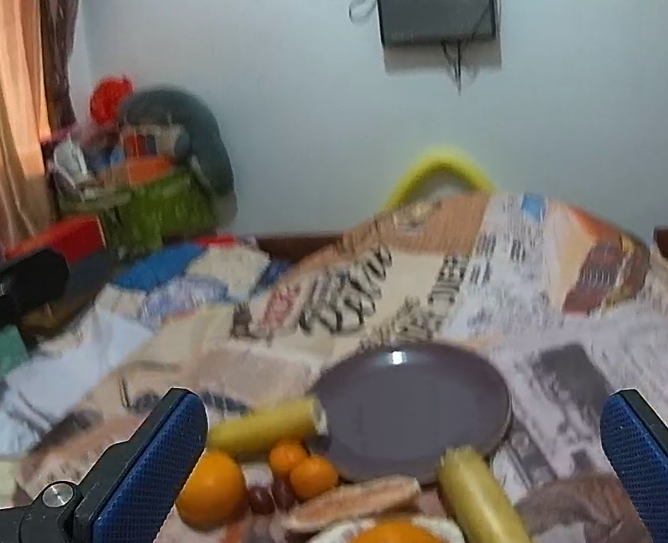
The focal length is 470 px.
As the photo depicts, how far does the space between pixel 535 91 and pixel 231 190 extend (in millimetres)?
1271

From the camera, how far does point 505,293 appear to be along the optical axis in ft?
2.12

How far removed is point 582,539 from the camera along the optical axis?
0.25m

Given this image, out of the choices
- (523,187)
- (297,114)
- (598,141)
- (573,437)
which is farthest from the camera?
(297,114)

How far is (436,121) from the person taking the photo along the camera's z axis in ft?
5.20

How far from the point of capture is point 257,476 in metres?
0.37

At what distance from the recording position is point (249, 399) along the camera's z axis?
1.515 ft

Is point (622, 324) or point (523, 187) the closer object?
point (622, 324)

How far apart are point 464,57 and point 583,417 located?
1.41m

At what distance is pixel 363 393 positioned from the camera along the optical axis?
45.0 cm

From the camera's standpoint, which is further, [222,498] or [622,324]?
[622,324]

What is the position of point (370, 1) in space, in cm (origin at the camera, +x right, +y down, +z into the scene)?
(10.1, -96.5, 147.5)

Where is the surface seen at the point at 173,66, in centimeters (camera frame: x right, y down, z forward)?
(-72.8, -88.3, 183.2)

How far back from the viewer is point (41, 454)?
405 mm

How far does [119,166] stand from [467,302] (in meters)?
1.49

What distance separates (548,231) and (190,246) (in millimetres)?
982

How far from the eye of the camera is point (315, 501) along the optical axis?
0.32m

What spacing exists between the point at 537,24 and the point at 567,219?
37.41 inches

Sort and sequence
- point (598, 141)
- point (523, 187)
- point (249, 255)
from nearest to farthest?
point (249, 255), point (598, 141), point (523, 187)

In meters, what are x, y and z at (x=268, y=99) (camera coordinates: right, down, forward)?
(-0.271, -0.674, 1.759)

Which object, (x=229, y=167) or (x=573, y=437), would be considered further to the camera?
(x=229, y=167)

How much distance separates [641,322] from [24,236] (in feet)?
6.62

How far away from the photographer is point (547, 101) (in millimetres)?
1416
